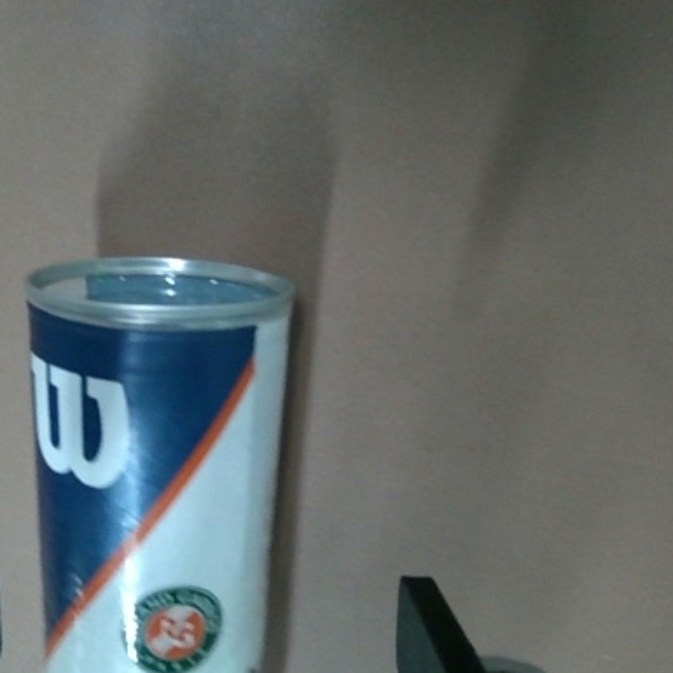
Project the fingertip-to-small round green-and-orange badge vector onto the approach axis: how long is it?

0.021m

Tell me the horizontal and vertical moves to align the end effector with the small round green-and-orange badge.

left: 0.007m / down: 0.015m

